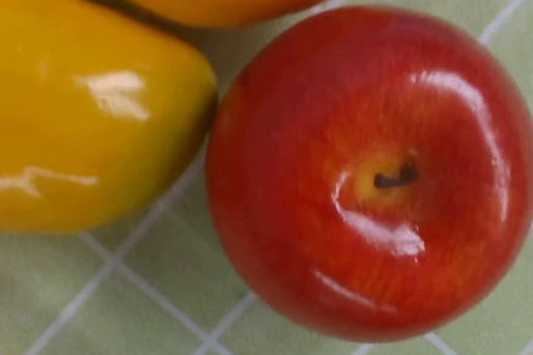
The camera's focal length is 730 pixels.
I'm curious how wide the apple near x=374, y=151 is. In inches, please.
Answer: 3.0 inches
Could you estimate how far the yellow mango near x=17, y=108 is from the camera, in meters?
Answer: 0.164 meters
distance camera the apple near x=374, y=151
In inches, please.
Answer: 6.2 inches
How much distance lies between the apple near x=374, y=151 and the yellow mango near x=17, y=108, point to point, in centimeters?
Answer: 8.0 centimeters
